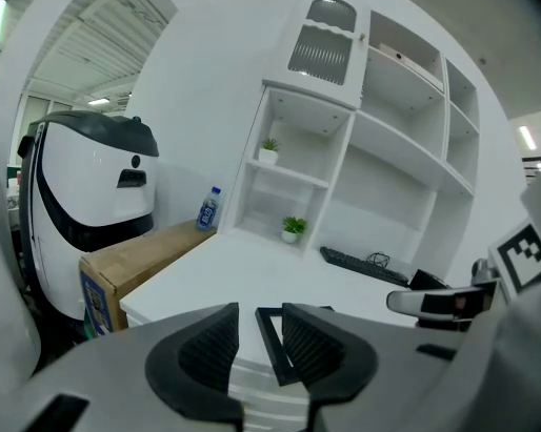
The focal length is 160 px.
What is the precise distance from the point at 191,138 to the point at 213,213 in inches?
19.87

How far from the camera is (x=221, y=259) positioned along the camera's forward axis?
0.34 m

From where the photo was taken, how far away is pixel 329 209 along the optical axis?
0.76 meters

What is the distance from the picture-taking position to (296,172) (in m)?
0.46

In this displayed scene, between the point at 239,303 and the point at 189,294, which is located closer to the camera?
the point at 189,294

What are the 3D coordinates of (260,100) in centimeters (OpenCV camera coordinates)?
(-2.7, -35.7, 43.2)

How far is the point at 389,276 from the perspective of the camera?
1.897 feet

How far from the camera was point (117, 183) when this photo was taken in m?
0.44

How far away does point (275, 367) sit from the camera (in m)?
0.13

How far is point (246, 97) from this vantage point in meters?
0.76

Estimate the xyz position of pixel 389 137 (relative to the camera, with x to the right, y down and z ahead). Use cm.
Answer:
(41.8, -27.9, 46.1)

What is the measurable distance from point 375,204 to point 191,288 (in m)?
0.86

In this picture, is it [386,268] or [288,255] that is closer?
[288,255]

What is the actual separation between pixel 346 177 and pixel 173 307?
816mm

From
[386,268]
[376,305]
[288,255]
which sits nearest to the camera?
[376,305]

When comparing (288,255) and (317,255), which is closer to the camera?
(288,255)

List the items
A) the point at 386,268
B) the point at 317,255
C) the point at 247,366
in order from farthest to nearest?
the point at 386,268, the point at 317,255, the point at 247,366

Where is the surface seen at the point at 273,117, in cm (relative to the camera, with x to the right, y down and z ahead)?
(1.4, -40.6, 59.9)

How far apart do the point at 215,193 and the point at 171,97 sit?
0.79 m

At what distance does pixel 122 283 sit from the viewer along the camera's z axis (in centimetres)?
23.9

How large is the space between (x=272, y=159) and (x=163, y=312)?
0.48 m

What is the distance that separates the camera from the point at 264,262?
406 mm

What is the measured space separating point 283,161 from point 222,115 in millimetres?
446
